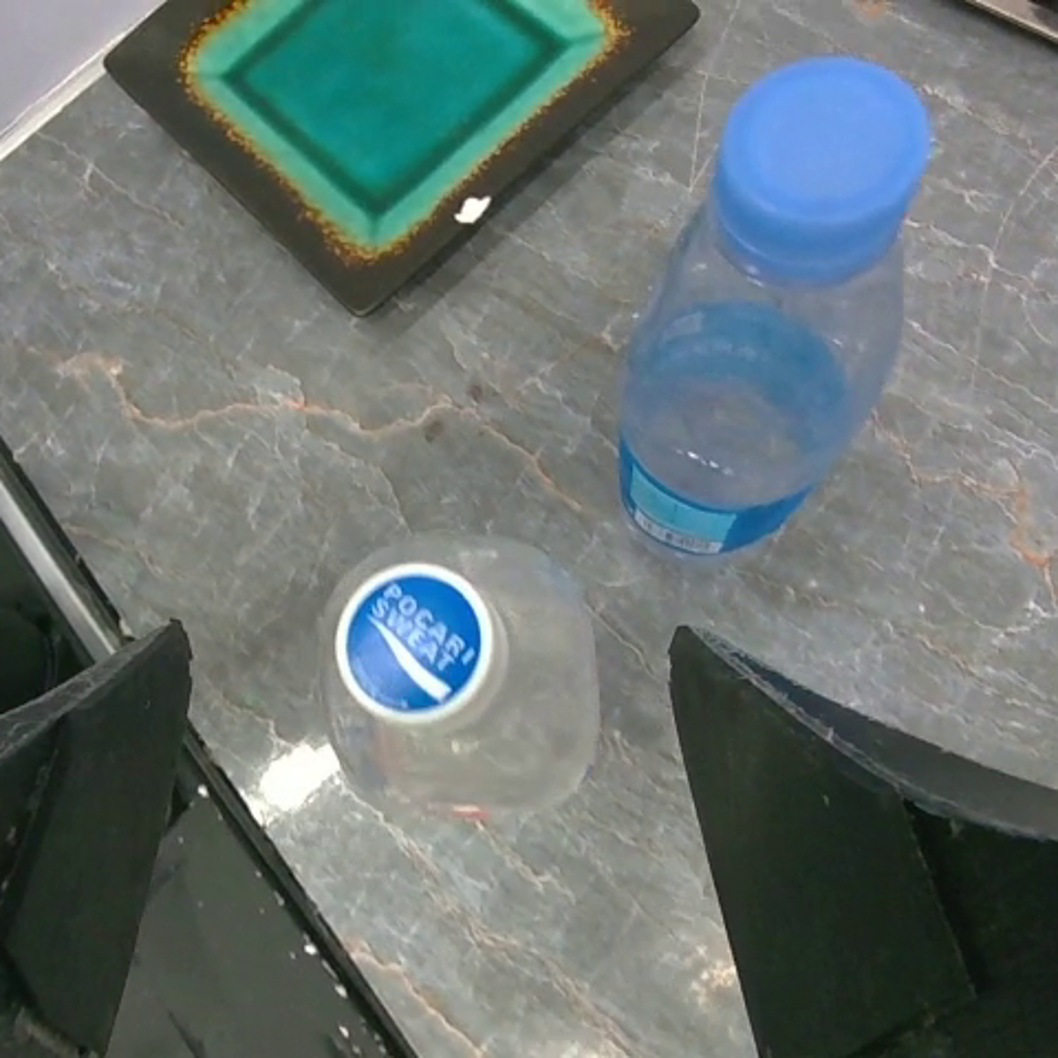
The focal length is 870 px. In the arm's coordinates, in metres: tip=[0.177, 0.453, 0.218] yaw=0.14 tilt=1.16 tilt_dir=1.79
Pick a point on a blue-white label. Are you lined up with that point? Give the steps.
Blue-white label: pixel (413, 629)
Going straight down, the gripper lands at: (433, 654)
Error right in the picture ≈ -0.003 m
Error up in the picture ≈ 0.005 m
Picture right, in the arm's axes = (cos(yaw), sin(yaw)) = (cos(0.14), sin(0.14)) = (0.990, 0.140)
Picture up, in the arm's axes = (-sin(yaw), cos(yaw)) = (-0.140, 0.990)
Move = error right × picture right + error up × picture up = -0.003 × (0.990, 0.140) + 0.005 × (-0.140, 0.990) = (-0.004, 0.005) m
New position = tip + move = (0.177, 0.453) + (-0.004, 0.005) = (0.173, 0.458) m
Length of the move = √((-0.004)² + 0.005²) = 0.006 m
Lined up (within 0.02 m)? 0.006 < 0.02, so yes
